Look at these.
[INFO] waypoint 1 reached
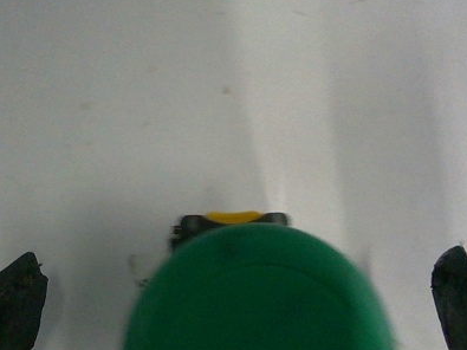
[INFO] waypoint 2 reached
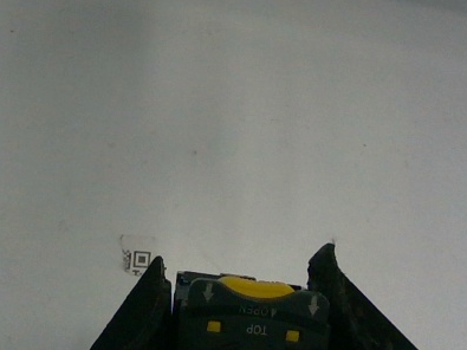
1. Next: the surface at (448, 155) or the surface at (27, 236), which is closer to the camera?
the surface at (27, 236)
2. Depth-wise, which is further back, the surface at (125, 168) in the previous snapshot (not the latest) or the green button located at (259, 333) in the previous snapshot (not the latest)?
the surface at (125, 168) in the previous snapshot (not the latest)
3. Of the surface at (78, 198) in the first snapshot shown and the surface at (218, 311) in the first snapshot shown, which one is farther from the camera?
the surface at (78, 198) in the first snapshot shown
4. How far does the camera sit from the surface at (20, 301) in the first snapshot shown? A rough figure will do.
3 in
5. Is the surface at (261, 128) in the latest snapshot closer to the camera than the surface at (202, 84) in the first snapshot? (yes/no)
no
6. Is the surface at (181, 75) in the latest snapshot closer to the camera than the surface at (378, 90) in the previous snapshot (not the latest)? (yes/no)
no
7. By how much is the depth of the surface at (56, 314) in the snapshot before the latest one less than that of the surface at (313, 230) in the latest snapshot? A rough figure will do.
4 in
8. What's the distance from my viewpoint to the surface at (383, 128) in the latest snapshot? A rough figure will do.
11 in
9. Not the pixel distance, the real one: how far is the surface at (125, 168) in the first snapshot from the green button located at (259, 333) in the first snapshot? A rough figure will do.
3 in
